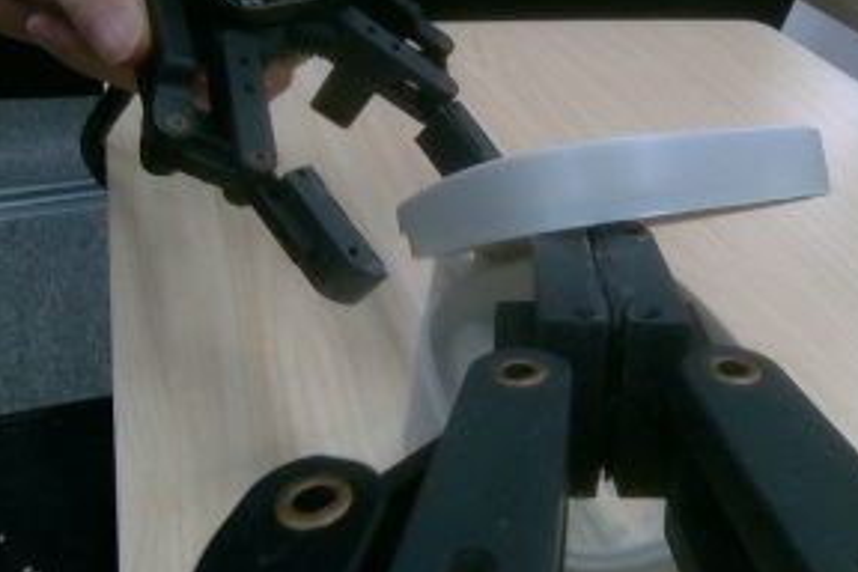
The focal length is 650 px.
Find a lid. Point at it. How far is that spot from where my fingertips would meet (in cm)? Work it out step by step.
Where the fingertips would meet: at (577, 257), depth: about 11.2 cm
Lid: at (627, 183), depth: about 9.5 cm
Forward = object depth - fingertip depth = 9.5 - 11.2 = -1.7 cm
Right of the fingertips: about 0.6 cm
Down from the fingertips: about -1.2 cm
Total distance = sqrt(forward^2 + right^2 + down^2) = sqrt((-1.7)^2 + 0.6^2 + (-1.2)^2) = 2.2 cm
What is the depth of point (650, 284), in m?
0.085
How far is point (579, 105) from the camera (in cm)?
44.8
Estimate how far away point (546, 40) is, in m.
0.522
